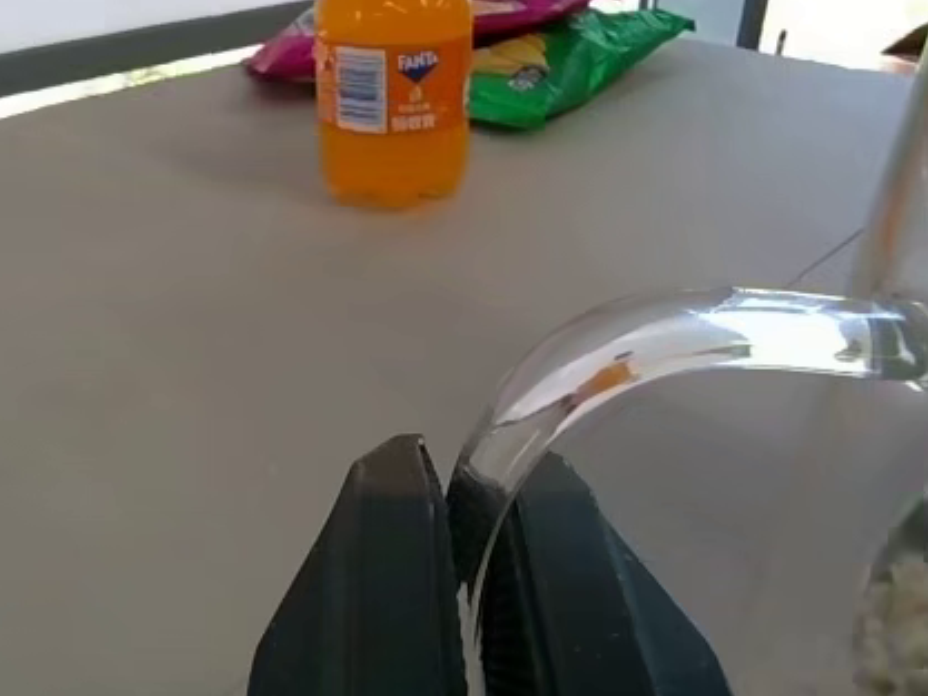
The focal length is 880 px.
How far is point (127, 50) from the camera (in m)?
0.734
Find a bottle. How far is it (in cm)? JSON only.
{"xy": [395, 5], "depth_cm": 32.9}
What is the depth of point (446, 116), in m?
0.352
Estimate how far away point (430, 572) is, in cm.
7.0
